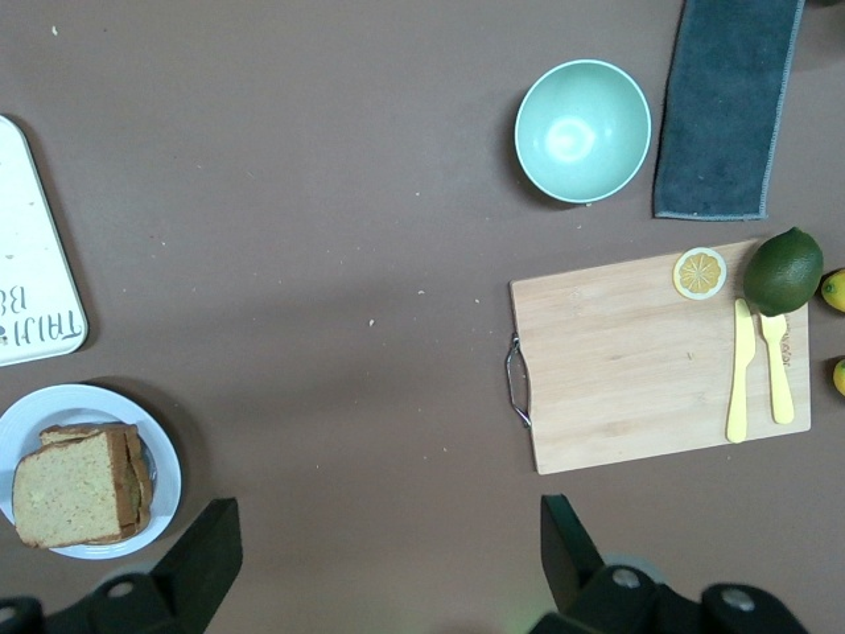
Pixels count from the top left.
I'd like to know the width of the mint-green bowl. Something like 13.2 cm.
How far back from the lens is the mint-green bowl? Approximately 53.3 cm.
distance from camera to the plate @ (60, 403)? 57.8 cm, roughly.
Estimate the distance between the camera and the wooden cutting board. Approximately 58.4 cm.
